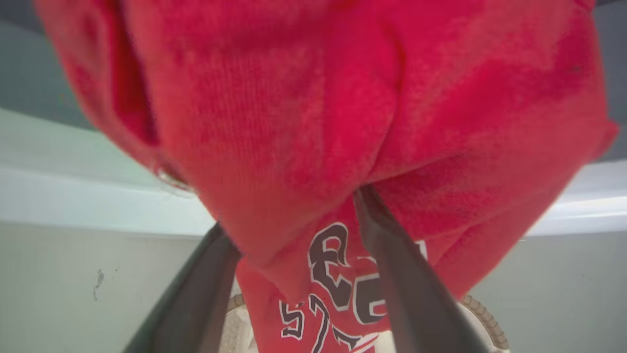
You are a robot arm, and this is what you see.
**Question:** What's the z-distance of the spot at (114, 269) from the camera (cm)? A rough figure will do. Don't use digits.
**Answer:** thirty-six centimetres

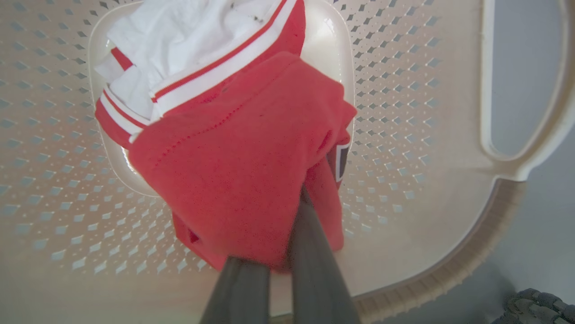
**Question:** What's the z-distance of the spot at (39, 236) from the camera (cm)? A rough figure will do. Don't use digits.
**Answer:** thirteen centimetres

